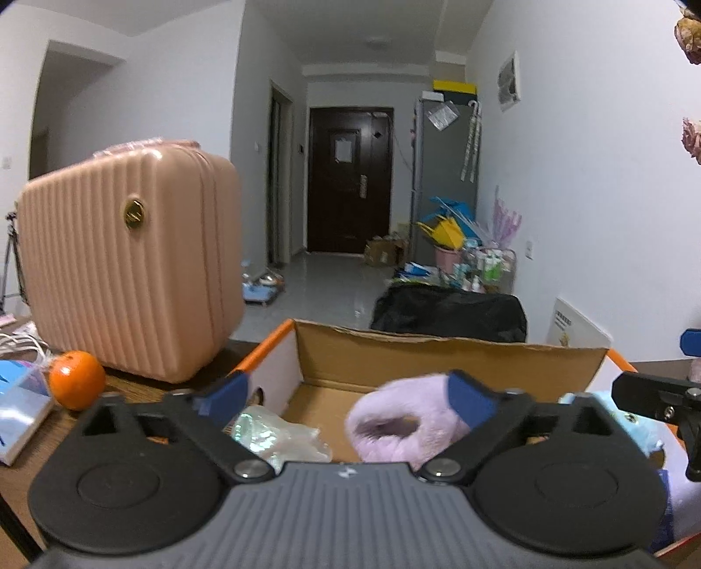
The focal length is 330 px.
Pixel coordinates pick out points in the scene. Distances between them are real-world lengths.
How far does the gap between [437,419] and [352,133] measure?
4.62 meters

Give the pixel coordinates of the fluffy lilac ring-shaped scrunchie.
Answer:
(405, 420)

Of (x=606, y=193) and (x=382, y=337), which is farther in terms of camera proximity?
(x=606, y=193)

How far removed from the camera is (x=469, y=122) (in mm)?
2403

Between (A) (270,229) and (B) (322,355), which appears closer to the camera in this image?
(B) (322,355)

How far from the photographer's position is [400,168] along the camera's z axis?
13.994 feet

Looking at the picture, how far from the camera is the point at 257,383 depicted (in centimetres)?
23.8

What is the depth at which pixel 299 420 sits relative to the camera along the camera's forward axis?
272 millimetres

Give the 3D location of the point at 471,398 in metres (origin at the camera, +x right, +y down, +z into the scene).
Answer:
(0.046, 0.040, 0.114)

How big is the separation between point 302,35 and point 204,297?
377.3 cm

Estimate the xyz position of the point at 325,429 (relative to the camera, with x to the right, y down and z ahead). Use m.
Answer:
(-0.020, 0.117, 0.263)

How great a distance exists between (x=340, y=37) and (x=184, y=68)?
176.5cm

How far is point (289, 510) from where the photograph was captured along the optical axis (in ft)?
0.15

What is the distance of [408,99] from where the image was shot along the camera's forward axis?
12.790ft

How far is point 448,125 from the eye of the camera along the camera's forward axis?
2.44 meters

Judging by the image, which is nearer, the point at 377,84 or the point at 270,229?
the point at 270,229

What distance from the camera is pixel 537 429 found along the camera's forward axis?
81 millimetres

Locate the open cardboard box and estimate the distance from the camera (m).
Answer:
[438,360], 0.291 m

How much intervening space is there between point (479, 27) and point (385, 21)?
3.100 ft
